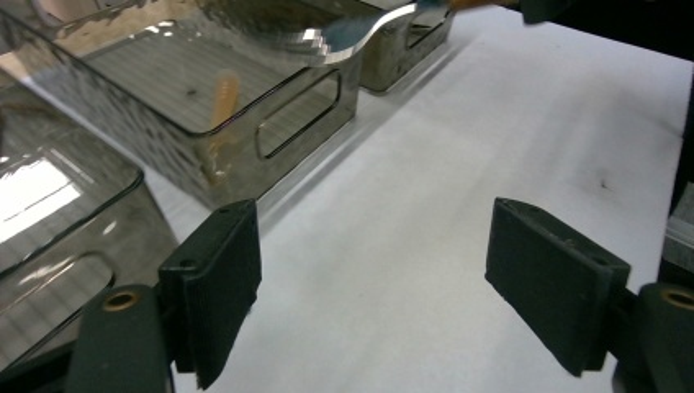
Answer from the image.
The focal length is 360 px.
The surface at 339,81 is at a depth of 256 millimeters.
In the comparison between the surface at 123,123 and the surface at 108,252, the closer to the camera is the surface at 108,252.
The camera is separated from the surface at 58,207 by 230 millimeters.
